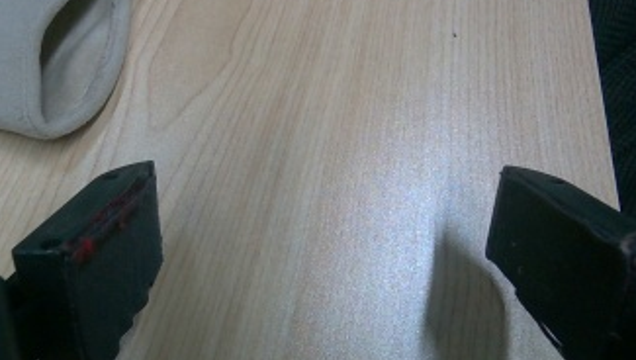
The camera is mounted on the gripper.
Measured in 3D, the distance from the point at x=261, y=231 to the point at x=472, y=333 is 2.1in.
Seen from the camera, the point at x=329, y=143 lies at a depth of 4.7in.
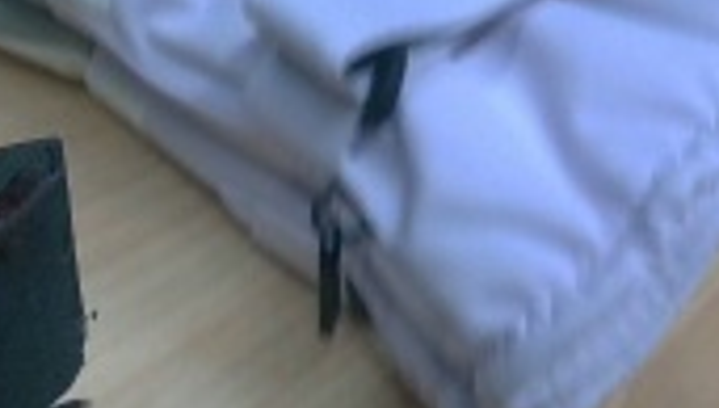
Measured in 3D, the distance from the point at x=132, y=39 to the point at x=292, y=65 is 1.9in.
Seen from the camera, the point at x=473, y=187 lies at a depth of 6.3in.
